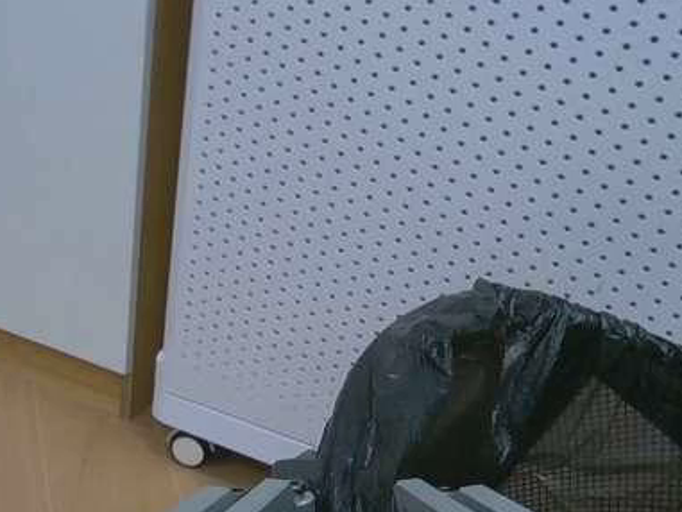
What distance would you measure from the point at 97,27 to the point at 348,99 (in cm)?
29.0

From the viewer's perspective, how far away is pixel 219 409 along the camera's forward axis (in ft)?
2.621

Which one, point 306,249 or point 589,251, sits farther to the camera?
point 306,249

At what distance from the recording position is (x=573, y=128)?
59.8 centimetres

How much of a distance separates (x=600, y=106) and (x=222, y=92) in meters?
0.344

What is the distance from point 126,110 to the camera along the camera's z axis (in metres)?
0.757

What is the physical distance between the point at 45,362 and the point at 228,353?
32.6cm

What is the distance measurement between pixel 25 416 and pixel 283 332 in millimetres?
366

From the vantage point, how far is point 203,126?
71.7cm

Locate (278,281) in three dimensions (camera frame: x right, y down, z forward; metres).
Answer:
(-0.067, 0.028, 0.734)

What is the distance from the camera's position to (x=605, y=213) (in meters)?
0.607

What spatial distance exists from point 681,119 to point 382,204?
0.831 ft

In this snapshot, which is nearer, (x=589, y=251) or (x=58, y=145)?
(x=589, y=251)

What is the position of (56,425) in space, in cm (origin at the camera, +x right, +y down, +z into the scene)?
(-35.5, 21.0, 84.2)

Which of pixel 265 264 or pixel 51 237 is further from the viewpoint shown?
pixel 51 237

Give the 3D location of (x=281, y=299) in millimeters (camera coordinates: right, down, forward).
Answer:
(-63, 47, 737)

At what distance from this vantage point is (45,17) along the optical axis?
2.475 ft

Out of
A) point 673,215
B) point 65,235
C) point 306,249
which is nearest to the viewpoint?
point 673,215

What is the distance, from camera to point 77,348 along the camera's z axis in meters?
0.871

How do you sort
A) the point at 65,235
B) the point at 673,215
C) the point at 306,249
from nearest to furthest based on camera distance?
the point at 673,215, the point at 306,249, the point at 65,235

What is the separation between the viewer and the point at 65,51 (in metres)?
0.758

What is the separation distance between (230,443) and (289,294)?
203 mm

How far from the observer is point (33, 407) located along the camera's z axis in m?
0.866
